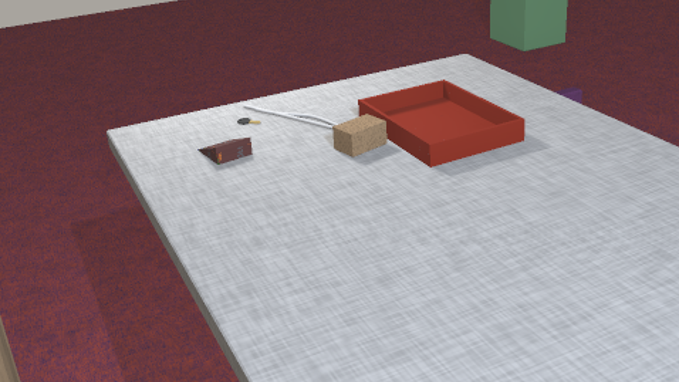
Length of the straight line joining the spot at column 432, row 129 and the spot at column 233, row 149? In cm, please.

28.0

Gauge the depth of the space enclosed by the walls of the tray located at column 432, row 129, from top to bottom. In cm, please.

2.7

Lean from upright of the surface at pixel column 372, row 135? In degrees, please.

1

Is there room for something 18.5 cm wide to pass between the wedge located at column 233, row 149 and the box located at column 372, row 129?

nope

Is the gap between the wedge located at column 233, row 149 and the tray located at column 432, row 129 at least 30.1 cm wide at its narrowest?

nope

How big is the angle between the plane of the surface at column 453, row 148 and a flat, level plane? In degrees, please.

90

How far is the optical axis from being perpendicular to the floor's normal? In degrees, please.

27

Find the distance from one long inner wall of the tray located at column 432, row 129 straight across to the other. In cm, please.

14.1

